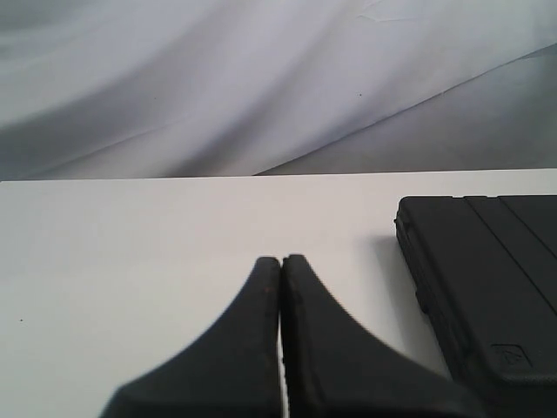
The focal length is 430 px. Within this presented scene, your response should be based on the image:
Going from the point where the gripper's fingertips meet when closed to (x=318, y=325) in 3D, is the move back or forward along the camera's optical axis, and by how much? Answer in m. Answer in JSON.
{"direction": "back", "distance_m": 0.040}

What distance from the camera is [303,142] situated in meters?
0.968

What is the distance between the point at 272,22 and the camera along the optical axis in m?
0.873

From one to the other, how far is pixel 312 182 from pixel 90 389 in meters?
0.429

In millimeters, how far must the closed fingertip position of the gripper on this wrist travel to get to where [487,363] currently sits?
232

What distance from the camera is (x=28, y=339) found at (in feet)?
1.299

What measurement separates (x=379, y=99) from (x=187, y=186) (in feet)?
1.578

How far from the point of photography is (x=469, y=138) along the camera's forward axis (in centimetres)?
97.8

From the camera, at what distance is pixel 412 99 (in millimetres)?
936

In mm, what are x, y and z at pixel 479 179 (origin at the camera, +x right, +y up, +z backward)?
(311, 15, -665)

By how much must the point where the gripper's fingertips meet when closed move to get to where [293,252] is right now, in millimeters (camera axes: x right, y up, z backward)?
(18, -42, -386)

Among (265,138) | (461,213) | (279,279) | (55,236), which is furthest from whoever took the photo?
(265,138)

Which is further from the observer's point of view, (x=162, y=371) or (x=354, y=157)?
(x=354, y=157)

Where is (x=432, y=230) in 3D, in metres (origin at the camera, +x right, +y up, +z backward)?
(0.158, -0.041, -0.440)

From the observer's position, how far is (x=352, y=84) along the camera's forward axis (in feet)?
3.009

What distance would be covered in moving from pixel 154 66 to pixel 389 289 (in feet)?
2.261

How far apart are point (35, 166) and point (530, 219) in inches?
38.31

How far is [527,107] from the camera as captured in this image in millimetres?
948

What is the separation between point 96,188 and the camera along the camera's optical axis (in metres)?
0.691

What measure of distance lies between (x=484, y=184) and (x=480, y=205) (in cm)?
19.0

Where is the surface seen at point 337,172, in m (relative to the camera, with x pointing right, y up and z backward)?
(0.142, 0.040, -1.008)

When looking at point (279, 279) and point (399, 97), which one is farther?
point (399, 97)

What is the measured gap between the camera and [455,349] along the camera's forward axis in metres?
0.330

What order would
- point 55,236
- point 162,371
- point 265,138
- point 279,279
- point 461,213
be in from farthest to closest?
point 265,138 → point 55,236 → point 461,213 → point 279,279 → point 162,371

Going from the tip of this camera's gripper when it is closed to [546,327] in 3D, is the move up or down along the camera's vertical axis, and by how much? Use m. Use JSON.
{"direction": "down", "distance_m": 0.069}

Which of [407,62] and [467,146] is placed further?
[467,146]

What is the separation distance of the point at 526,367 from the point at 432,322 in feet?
0.333
